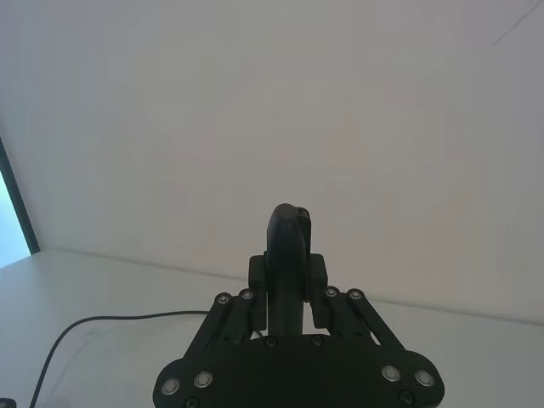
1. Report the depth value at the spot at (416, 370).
4.0 inches.
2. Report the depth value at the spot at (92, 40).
20.7 inches.
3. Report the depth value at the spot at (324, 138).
18.0 inches.
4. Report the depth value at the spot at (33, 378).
16.3 inches.
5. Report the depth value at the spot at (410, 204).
17.8 inches.
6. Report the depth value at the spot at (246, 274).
23.9 inches.
